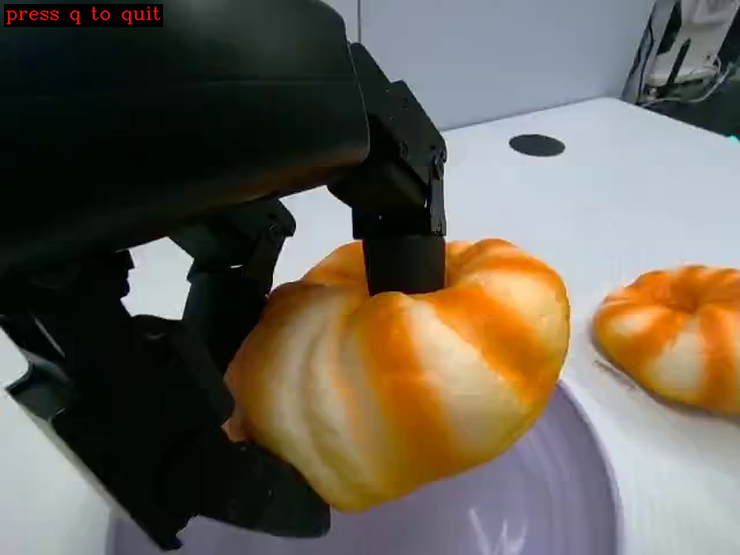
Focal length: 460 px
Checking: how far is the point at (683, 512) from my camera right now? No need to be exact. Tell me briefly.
Somewhere near 190 millimetres.

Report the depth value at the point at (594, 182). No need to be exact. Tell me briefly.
Maybe 391 millimetres.

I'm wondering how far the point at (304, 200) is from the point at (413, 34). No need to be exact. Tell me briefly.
Around 177 millimetres, point to point.

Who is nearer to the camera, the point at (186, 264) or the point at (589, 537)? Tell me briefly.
The point at (589, 537).

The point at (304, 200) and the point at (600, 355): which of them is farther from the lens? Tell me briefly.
Looks like the point at (304, 200).

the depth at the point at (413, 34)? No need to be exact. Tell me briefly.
It's roughly 399 millimetres from the lens.

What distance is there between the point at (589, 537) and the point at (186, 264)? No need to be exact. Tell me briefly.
About 290 millimetres apart.

